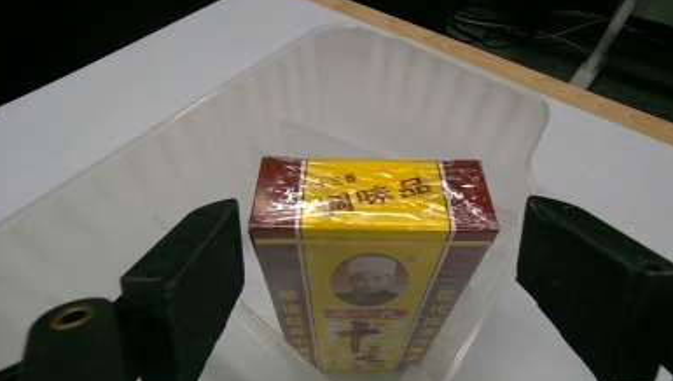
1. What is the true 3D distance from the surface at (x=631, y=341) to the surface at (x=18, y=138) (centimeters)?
Best guess: 35.9 cm.
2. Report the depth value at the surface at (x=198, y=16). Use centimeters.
I'd estimate 39.2 cm.
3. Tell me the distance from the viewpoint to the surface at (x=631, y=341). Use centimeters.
Its depth is about 6.4 cm.
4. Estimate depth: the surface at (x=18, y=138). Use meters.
Depth: 0.279 m.
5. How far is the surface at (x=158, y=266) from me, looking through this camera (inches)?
Somewhere near 2.6 in.
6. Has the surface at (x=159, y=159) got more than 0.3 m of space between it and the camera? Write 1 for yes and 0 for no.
0
